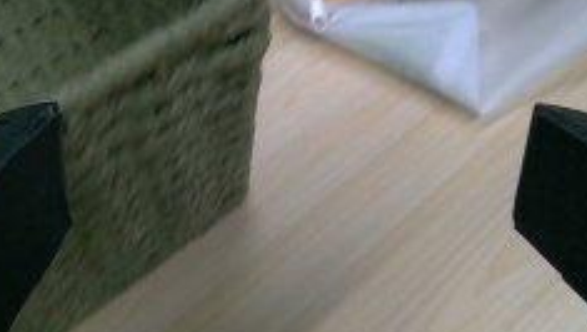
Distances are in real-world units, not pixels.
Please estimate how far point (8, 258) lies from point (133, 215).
Roughly 9.0 centimeters
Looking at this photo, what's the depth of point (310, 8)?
Roughly 25.8 centimeters
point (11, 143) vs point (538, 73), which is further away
Point (538, 73)
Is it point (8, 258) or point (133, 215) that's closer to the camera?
Point (8, 258)
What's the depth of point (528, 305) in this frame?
Roughly 21.4 centimeters
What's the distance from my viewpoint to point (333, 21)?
Roughly 26.3 centimeters
